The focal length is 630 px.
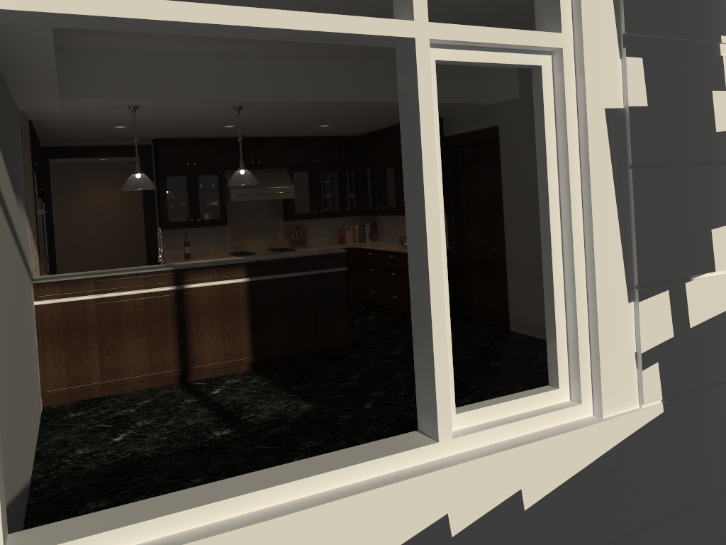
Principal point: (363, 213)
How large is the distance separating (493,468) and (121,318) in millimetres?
4076

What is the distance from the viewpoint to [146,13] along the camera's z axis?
193 cm

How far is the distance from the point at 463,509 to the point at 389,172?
6.80 m

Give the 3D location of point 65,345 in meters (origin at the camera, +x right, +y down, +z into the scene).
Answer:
(-2.53, 1.12, 5.33)

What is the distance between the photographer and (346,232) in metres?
9.83

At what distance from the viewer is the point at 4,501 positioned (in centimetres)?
186

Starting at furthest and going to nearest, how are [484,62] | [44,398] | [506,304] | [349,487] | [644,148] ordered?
[506,304] → [44,398] → [644,148] → [484,62] → [349,487]

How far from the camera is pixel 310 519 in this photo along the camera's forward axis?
207cm

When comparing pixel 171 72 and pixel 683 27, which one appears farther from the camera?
pixel 171 72

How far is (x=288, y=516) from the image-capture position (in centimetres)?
204

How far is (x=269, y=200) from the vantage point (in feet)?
31.1

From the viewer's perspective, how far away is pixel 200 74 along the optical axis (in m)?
5.74

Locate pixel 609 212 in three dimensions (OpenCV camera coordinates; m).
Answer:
(1.07, 0.00, 2.73)

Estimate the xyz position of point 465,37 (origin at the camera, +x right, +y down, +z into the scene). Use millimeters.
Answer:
(403, -691, 2459)

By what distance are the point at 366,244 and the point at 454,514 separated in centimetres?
719

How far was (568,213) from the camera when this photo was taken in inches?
107

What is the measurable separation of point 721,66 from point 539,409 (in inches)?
74.4

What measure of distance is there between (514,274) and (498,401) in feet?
14.8

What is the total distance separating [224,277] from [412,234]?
12.4 ft

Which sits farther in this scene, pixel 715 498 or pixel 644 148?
pixel 715 498

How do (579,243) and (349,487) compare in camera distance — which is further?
(579,243)

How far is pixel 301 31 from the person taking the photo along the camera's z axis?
2177 mm

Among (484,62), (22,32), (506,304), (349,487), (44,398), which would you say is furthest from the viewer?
(506,304)
